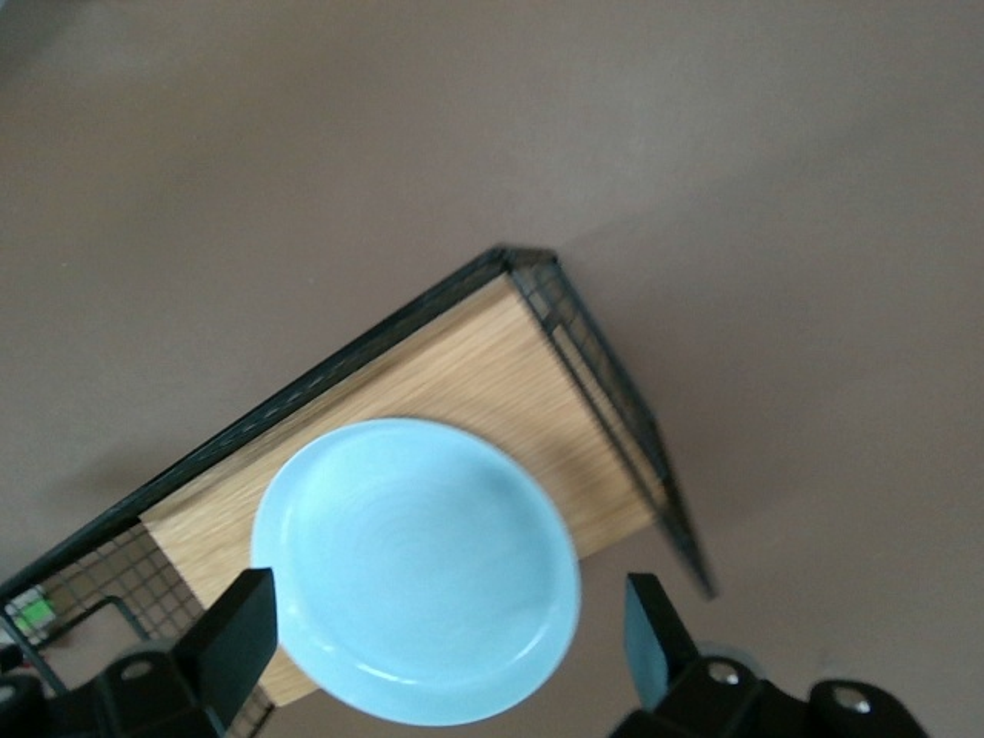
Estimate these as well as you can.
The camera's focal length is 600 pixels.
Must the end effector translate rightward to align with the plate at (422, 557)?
No
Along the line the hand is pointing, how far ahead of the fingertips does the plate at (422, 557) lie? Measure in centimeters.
16 cm
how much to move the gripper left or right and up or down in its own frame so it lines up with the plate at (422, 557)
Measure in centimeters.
Left by 3 cm, down by 6 cm
